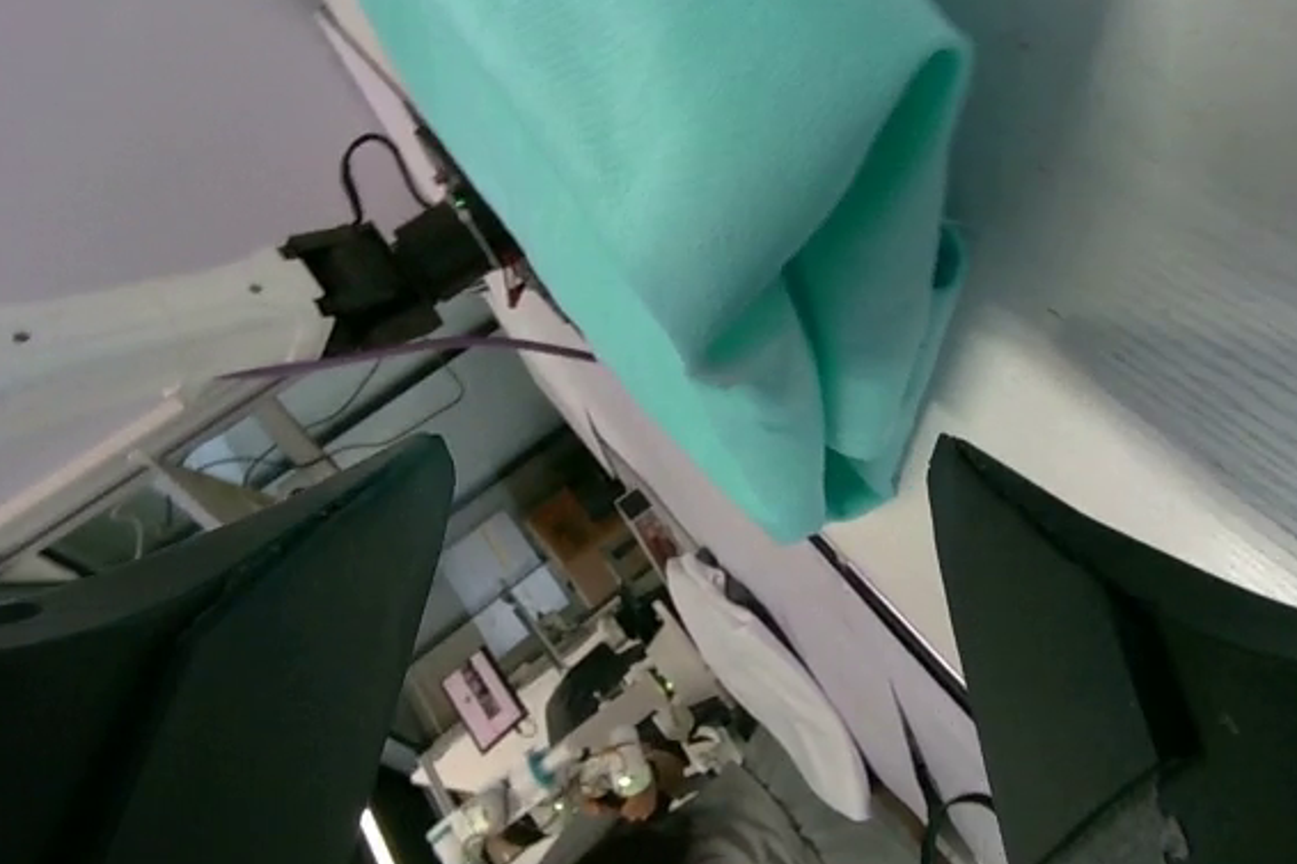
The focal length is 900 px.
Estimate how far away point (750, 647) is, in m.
0.778
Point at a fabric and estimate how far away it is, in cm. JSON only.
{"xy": [755, 665], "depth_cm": 81.0}
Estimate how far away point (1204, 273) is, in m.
0.125
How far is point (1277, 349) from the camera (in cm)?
12.3
